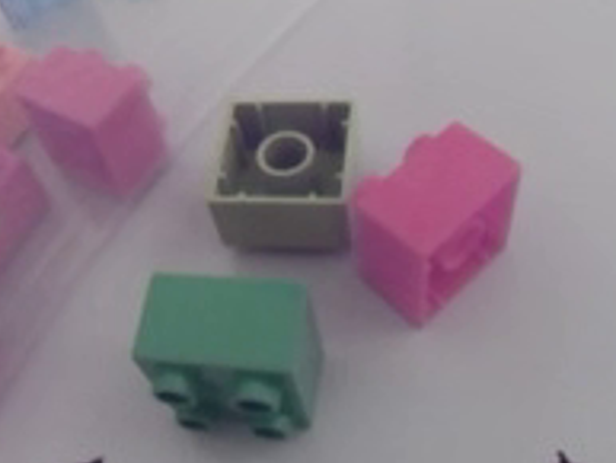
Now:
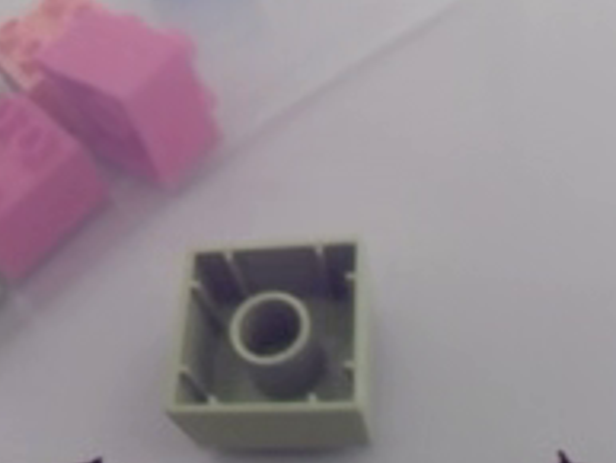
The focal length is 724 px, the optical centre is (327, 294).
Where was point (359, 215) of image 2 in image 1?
hidden
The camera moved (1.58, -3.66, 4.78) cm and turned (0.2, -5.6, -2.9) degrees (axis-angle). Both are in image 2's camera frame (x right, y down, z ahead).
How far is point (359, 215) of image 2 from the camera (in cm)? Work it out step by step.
Match in image 1: hidden, so can't triangulate
Depth: about 15.2 cm
